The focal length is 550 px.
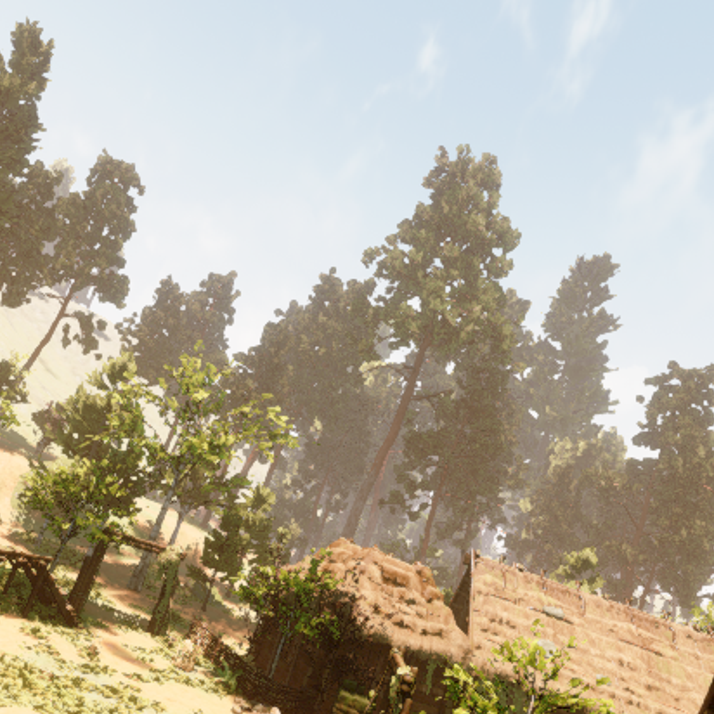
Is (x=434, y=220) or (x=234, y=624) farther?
(x=434, y=220)

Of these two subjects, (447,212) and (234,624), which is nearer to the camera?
(234,624)

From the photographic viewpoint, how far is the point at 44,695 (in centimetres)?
1164

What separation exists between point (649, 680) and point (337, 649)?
14492mm

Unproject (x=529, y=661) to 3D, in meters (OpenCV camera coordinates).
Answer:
(3.57, 6.44, 11.62)

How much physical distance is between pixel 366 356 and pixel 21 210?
119 ft

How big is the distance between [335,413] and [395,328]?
14.8 metres

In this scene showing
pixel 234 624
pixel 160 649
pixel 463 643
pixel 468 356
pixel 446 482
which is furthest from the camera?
pixel 468 356

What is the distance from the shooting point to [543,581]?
2741 centimetres

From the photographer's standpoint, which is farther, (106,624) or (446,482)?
(446,482)

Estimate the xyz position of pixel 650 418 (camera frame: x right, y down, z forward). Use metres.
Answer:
(32.31, 7.41, 67.09)

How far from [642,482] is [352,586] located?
56.9m

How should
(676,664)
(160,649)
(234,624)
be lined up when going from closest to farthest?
(160,649) → (676,664) → (234,624)

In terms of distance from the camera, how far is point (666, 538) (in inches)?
2218

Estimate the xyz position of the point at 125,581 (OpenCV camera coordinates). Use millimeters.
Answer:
(-13438, 13015, 29378)

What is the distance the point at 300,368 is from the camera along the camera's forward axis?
7207 centimetres

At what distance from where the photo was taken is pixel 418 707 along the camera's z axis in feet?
68.5

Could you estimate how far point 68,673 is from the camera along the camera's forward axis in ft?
44.9

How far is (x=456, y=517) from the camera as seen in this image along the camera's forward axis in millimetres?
61946

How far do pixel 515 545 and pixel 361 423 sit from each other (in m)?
23.0

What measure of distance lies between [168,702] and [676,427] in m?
64.5

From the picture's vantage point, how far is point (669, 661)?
25.0 m

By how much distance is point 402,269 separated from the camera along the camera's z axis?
63205 millimetres
